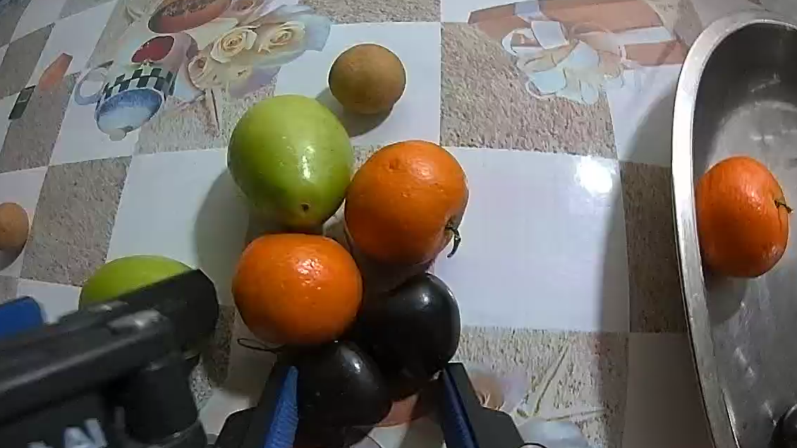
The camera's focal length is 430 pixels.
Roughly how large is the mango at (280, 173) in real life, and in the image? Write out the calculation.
Physical size: about 3.7 cm
Edge pixels: (251, 209), (331, 111)
Apparent size = sqrt((331 - 251)^2 + (209 - 111)^2) = 127 px
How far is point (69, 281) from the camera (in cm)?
16.3
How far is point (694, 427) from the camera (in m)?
0.11
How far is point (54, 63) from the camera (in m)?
0.21
